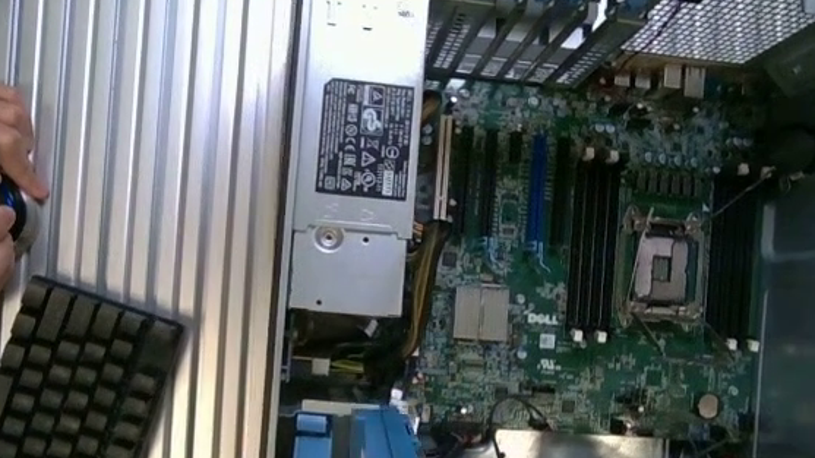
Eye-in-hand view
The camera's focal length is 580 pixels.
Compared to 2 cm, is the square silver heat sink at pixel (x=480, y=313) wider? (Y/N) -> Y
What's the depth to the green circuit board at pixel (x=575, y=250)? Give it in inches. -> 18.8 in
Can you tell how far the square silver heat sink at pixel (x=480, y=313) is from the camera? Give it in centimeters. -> 46.5 cm
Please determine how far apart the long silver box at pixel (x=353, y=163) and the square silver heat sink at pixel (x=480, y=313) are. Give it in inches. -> 7.8 in
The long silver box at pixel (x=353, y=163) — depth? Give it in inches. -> 12.5 in
